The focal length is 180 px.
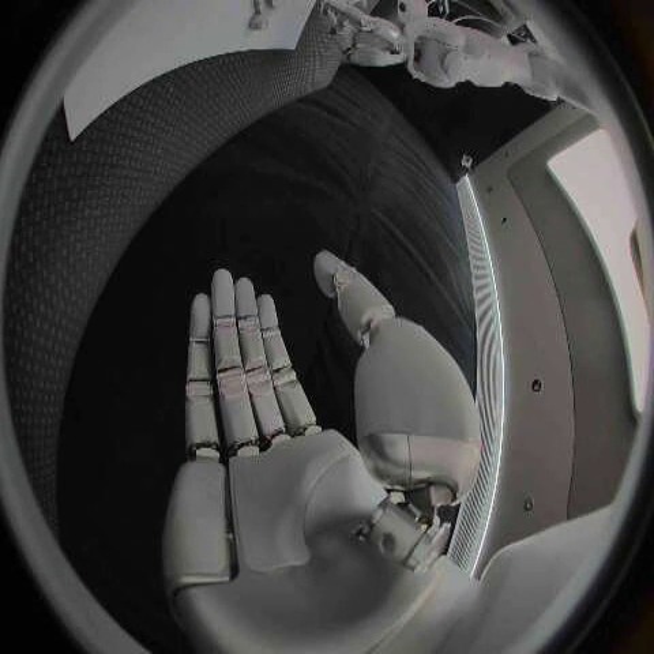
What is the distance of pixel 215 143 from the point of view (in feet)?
0.74

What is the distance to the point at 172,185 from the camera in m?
0.19
